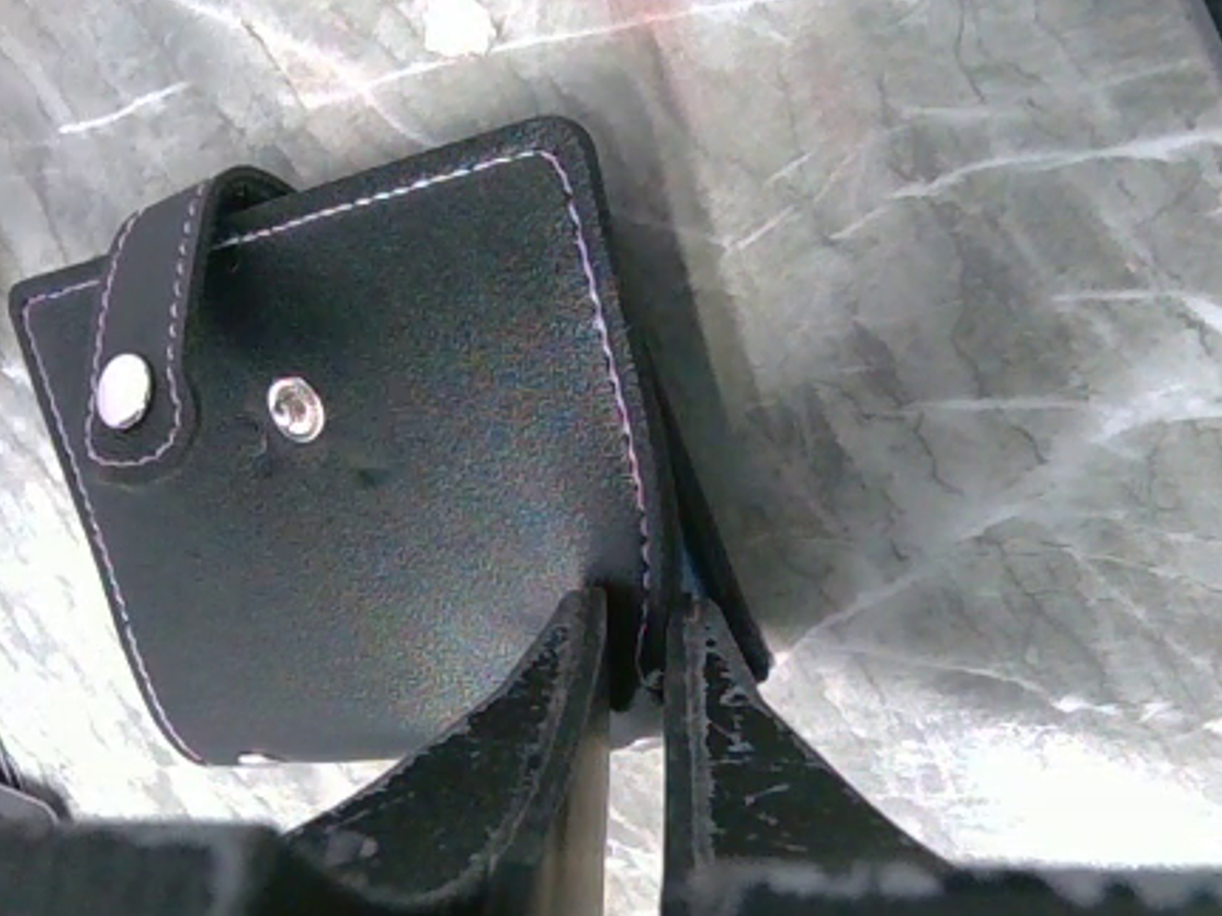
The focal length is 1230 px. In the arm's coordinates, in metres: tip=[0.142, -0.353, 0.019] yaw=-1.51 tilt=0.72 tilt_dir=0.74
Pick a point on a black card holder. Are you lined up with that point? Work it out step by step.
Black card holder: at (358, 452)
Spot straight below the gripper: (694, 588)
Gap right in the image ≈ -0.040 m
Gap up in the image ≈ 0.016 m
Image right, in the arm's axes = (cos(yaw), sin(yaw)) = (cos(-1.51), sin(-1.51)) = (0.061, -0.998)
Image up, in the arm's axes = (-sin(yaw), cos(yaw)) = (0.998, 0.061)
Move = gap right * image right + gap up * image up = -0.040 * (0.061, -0.998) + 0.016 * (0.998, 0.061) = (0.014, 0.041) m
Target = tip + move = (0.142, -0.353) + (0.014, 0.041) = (0.156, -0.312) m
Length of the move = sqrt(0.014^2 + 0.041^2) = 0.043 m
Lined up (within 0.02 m)? 0.043 >= 0.02, so no
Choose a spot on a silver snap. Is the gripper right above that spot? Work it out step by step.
Silver snap: at (293, 398)
Spot straight below the gripper: (694, 588)
Gap right in the image ≈ -0.051 m
Gap up in the image ≈ 0.022 m
Image right, in the arm's axes = (cos(yaw), sin(yaw)) = (cos(-1.51), sin(-1.51)) = (0.061, -0.998)
Image up, in the arm's axes = (-sin(yaw), cos(yaw)) = (0.998, 0.061)
Move = gap right * image right + gap up * image up = -0.051 * (0.061, -0.998) + 0.022 * (0.998, 0.061) = (0.019, 0.052) m
Target = tip + move = (0.142, -0.353) + (0.019, 0.052) = (0.161, -0.301) m
Length of the move = sqrt(0.019^2 + 0.052^2) = 0.055 m
Lined up (within 0.02 m)? 0.055 >= 0.02, so no
